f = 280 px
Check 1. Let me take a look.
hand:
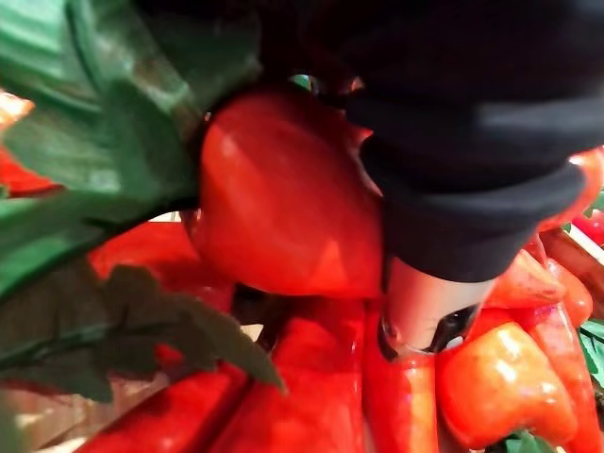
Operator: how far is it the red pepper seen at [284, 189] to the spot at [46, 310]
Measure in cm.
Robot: approx. 7.0 centimeters
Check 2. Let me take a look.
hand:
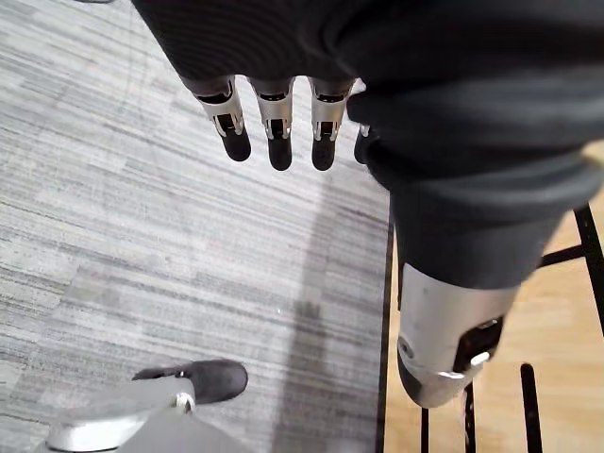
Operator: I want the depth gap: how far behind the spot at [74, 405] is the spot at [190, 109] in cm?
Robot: approx. 25.0 centimeters
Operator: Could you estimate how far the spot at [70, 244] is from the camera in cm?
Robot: approx. 52.1 centimeters
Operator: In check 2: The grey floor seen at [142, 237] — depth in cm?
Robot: approx. 56.6 centimeters
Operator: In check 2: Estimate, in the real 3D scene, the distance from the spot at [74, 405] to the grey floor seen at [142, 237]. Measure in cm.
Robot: approx. 29.3 centimeters
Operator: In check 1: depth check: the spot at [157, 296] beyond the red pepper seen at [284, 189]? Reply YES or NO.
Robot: YES
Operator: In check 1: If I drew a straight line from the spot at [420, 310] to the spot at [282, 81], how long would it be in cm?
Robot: approx. 6.2 centimeters
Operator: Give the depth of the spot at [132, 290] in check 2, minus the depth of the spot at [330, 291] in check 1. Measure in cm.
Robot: 46.4 centimeters
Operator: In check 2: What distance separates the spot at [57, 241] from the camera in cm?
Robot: approx. 51.6 centimeters
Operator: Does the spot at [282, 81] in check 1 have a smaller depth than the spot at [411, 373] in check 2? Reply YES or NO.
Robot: YES
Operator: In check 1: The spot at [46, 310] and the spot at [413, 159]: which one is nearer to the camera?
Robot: the spot at [413, 159]
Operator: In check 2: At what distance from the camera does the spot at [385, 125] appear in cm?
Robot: approx. 5.8 centimeters
